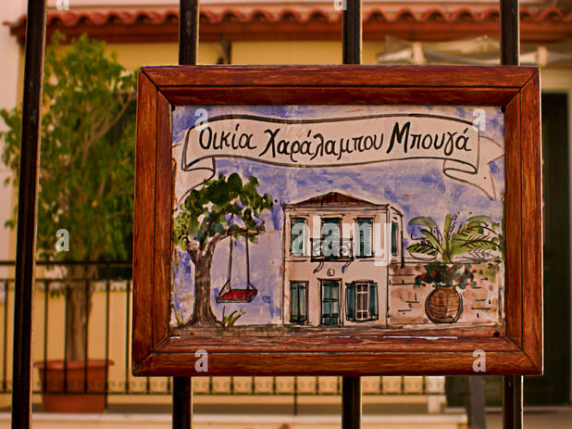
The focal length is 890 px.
Range to the terracotta flower pot seen at column 73, row 385, in metres? Number only.
=> 4.69
Find the true width of the terracotta flower pot seen at column 73, row 385. Report lengths in metres. Number only.
=> 0.35
